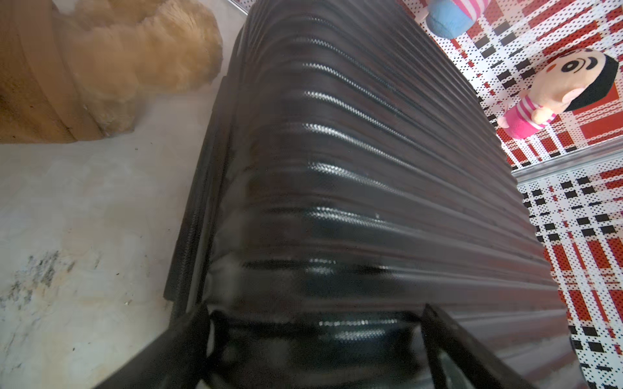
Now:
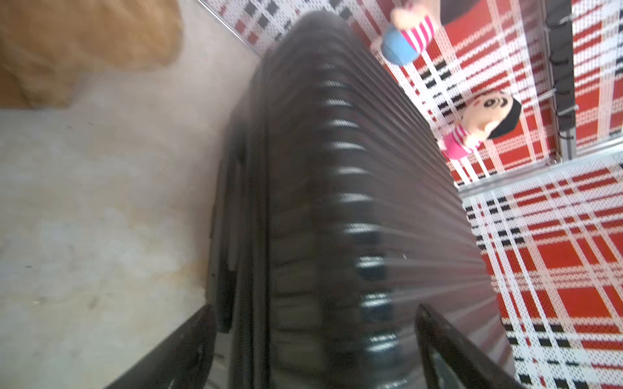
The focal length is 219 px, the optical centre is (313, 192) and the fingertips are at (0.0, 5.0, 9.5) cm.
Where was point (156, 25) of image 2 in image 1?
[196, 45]
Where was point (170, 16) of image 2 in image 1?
[208, 32]
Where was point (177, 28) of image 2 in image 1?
[216, 43]
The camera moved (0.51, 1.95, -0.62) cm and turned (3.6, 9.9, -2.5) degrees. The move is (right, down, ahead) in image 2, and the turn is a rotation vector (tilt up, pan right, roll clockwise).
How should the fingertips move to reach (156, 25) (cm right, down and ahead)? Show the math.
In image 1: (196, 45)
Lens distortion: small, but non-square pixels can throw off triangulation
Estimated depth ≈ 19.2 cm
Right of the camera ≈ -13.9 cm
Down from the camera ≈ -13.7 cm
From the fingertips = (right, down, depth) - fingertips = (-13.9, -13.7, 19.2) - (0.0, 5.0, 9.5) = (-13.9, -18.7, 9.7) cm
Would closing now pinch that exact spot? no
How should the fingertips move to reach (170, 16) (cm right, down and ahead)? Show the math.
In image 1: (208, 32)
Lens distortion: small
Without the rotation = (208, 32) rotated by (-3.6, -9.9, 2.5) degrees = (171, 32)
Disparity in y = 32 - 16 = 16 px
Pixels from centre = 32 - 192 = -160 px
Depth = (focal length * move down - pixels from centre * move ahead) / disparity = (219 * 1.95 - (-160) * (-0.62)) / 16 = (427.05 - 99.2) / 16 = 327.85 / 16 = 20.5 cm
Right of the camera ≈ -13.5 cm
Down from the camera ≈ -15.5 cm
From the fingertips = (right, down, depth) - fingertips = (-13.5, -15.5, 20.5) - (0.0, 5.0, 9.5) = (-13.5, -20.5, 11.0) cm
Would closing now pinch that exact spot? no
